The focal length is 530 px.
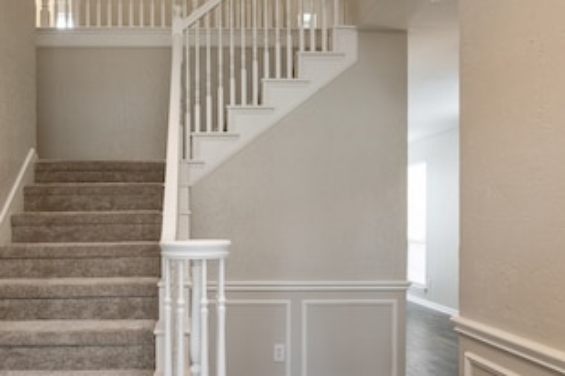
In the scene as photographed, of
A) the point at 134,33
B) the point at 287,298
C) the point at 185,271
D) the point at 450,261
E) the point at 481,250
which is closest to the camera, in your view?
the point at 185,271

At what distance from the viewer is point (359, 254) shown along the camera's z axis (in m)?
3.93

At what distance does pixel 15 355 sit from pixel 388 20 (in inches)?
124

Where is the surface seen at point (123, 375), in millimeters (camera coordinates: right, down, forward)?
(-745, 877, 2323)

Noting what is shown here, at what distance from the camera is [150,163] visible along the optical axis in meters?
4.06

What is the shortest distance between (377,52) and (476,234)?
83.6 inches

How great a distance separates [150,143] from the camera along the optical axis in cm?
477

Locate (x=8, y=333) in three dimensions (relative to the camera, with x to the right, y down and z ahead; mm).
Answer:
(-1323, 701, 2330)

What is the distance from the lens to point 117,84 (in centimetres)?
472

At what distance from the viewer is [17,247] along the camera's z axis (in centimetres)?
289

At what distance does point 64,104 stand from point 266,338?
9.08 feet

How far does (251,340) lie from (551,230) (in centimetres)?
240

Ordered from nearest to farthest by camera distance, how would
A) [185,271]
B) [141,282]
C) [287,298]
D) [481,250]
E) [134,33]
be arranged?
[185,271]
[481,250]
[141,282]
[287,298]
[134,33]

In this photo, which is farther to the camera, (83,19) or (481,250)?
(83,19)

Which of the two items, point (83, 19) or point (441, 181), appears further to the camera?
point (441, 181)

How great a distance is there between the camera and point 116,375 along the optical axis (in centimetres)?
232

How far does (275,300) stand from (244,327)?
0.98 ft

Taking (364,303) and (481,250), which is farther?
(364,303)

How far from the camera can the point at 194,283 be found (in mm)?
1743

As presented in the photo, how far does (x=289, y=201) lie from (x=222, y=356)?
216 centimetres

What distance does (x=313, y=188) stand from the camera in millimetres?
3890

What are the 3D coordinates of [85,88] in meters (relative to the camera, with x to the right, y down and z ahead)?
(-1.81, -0.91, 4.66)

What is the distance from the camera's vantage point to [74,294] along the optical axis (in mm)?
2654
